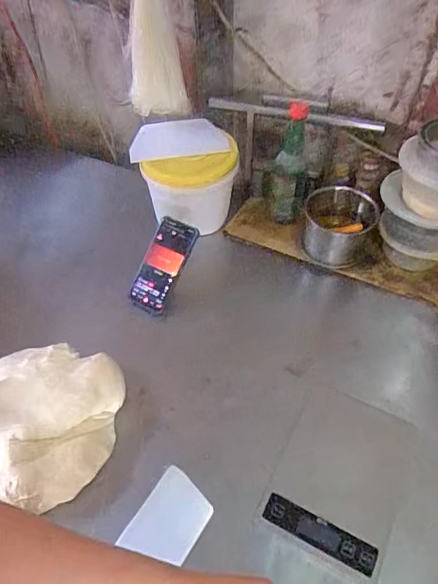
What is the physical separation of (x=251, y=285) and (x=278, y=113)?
0.334m

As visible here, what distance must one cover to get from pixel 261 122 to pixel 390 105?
0.244 m

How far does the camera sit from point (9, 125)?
48.15 inches

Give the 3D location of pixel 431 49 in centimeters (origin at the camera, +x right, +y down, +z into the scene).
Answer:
(35.7, -40.7, 78.8)

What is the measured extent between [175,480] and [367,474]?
266mm

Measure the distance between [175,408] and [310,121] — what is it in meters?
0.597

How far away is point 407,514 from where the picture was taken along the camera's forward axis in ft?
2.050

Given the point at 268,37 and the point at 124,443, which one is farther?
the point at 268,37

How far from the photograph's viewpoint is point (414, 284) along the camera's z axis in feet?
2.914

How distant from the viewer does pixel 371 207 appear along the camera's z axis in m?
0.897

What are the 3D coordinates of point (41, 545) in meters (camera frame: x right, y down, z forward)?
(-0.144, 0.205, 0.381)

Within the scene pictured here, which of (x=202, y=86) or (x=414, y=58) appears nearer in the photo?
(x=414, y=58)

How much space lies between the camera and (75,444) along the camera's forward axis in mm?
637

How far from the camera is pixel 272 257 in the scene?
3.183 ft

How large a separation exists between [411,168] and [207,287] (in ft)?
1.417

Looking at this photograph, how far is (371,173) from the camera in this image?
94.3cm

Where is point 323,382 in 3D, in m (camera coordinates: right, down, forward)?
(0.168, 0.146, 0.755)

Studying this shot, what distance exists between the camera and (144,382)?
769 millimetres

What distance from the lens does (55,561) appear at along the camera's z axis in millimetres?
380

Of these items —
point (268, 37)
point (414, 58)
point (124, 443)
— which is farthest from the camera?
point (268, 37)

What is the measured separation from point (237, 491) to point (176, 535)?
95 mm

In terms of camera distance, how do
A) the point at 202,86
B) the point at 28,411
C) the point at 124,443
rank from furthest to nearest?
1. the point at 202,86
2. the point at 124,443
3. the point at 28,411

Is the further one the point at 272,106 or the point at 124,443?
the point at 272,106
